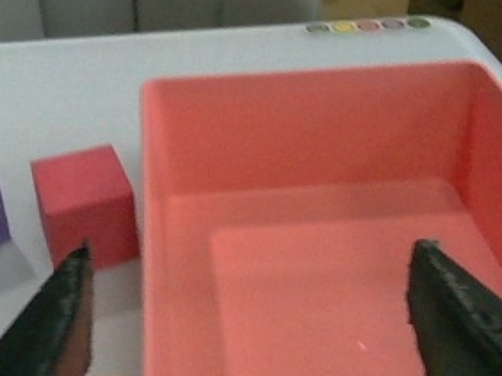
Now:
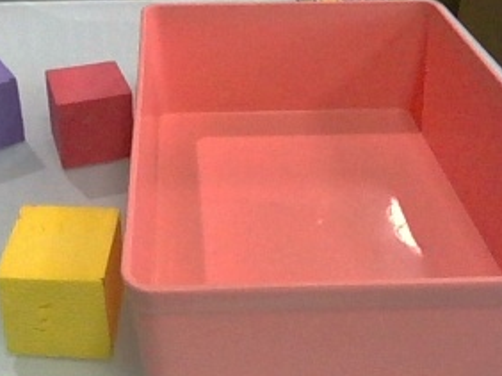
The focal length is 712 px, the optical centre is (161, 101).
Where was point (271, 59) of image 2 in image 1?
[293, 133]
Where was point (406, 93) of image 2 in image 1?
[448, 163]
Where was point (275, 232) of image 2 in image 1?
[312, 365]
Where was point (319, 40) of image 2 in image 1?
[349, 110]
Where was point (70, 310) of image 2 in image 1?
out of view
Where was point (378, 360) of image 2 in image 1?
out of view
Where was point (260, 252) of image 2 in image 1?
out of view
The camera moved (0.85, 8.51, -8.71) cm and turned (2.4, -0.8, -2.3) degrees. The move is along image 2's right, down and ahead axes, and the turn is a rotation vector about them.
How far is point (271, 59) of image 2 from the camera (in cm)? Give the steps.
Match in image 1: (293, 133)
Lens distortion: small
Corrected for the turn = (293, 133) rotated by (-2.4, 0.8, 2.3) degrees = (302, 169)
Disparity in y = 169 - 59 = 110 px
Pixels from centre = 169 - 101 = 68 px
Depth = (focal length * move down - pixels from centre * move ahead) / disparity = (712 * 8.51 - 68 * (-8.71)) / 110 = (6059.12 - (-592.28)) / 110 = 6651.4 / 110 = 60.5 cm
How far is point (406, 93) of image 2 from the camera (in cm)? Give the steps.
Match in image 1: (448, 163)
Lens distortion: small
Corrected for the turn = (448, 163) rotated by (-2.4, 0.8, 2.3) degrees = (458, 205)
Disparity in y = 205 - 93 = 112 px
Pixels from centre = 205 - 101 = 104 px
Depth = (focal length * move down - pixels from centre * move ahead) / disparity = (712 * 8.51 - 104 * (-8.71)) / 112 = (6059.12 - (-905.84)) / 112 = 6964.96 / 112 = 62.2 cm
